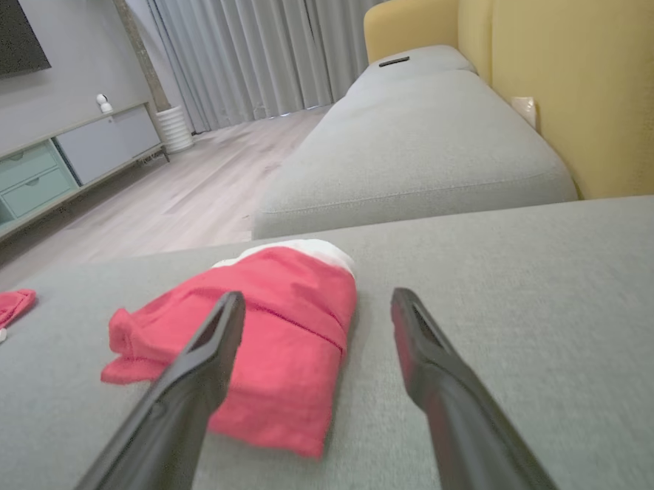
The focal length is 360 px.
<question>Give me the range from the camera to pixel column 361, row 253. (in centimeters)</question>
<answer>38.3 cm</answer>
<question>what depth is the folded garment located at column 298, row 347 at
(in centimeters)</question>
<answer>22.8 cm</answer>
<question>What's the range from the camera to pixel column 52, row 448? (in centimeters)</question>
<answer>24.6 cm</answer>
